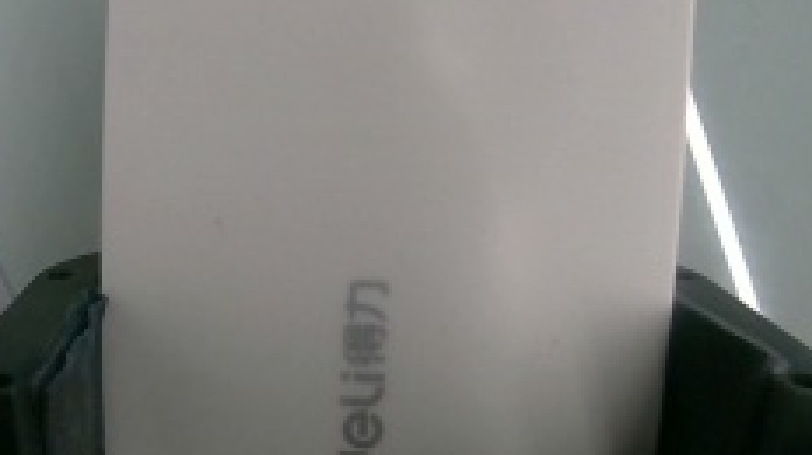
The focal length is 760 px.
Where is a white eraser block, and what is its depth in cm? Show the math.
Pixel: (397, 85)
Endpoints: (106, 283), (670, 283)
Size in pixels = 670 - 106 = 564 px
Real size ≈ 6.3 cm
Distance = focal length · real size / size in pixels = 760 · 6.3 / 564 = 8.5 cm
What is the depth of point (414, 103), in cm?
8.3
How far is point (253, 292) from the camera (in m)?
0.086
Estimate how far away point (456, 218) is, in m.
0.083
